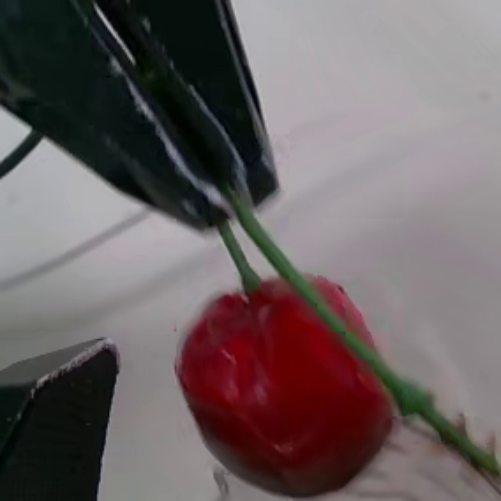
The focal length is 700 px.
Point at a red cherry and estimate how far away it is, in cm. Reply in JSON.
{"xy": [291, 410], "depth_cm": 8.8}
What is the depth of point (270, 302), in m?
0.090
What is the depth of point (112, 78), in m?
0.074
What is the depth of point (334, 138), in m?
0.309
